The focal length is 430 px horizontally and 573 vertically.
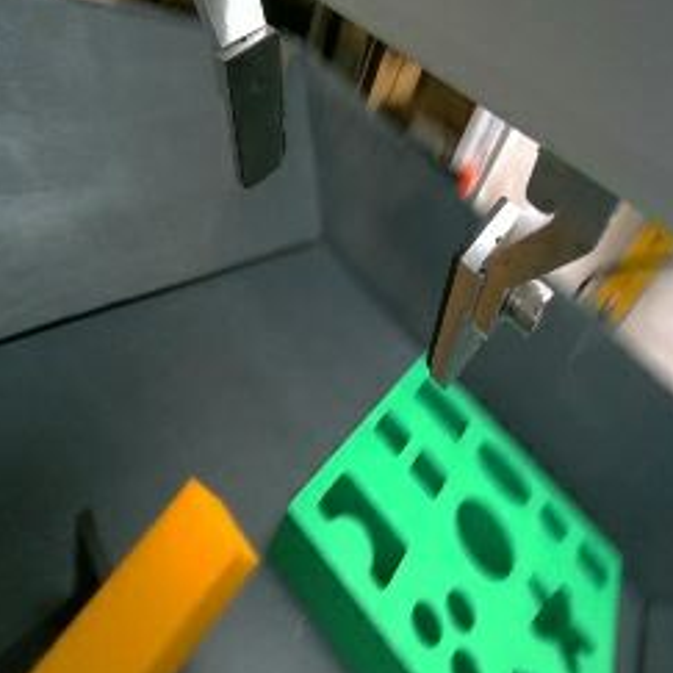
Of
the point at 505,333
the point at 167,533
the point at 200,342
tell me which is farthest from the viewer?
the point at 505,333

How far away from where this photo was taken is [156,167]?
42.6 centimetres

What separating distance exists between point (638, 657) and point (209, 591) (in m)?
0.446

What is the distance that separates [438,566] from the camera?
31.6cm

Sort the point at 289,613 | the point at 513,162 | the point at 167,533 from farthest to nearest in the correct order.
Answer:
the point at 513,162 → the point at 289,613 → the point at 167,533

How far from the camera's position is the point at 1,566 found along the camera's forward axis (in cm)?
24.7

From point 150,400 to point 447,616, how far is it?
25.8 centimetres

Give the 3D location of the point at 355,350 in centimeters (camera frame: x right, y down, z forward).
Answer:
(2.3, 1.2, 50.9)

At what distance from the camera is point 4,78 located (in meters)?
0.332

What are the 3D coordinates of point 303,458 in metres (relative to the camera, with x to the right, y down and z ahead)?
(-0.030, 0.082, 0.387)

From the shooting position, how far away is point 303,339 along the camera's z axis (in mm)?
481

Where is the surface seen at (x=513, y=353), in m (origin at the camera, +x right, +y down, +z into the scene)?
(0.205, 0.014, 0.505)

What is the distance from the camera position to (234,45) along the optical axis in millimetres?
137

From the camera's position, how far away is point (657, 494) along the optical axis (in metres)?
0.448

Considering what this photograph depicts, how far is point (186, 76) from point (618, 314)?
52.2 cm

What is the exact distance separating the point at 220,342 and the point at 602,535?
0.437 meters

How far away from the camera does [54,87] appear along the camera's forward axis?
0.360m

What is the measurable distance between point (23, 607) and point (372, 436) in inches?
9.80

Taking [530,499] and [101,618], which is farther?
[530,499]

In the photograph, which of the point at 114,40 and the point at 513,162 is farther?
the point at 513,162

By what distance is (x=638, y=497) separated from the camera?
457 millimetres

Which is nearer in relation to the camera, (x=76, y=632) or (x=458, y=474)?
(x=76, y=632)

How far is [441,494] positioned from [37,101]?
1.366ft
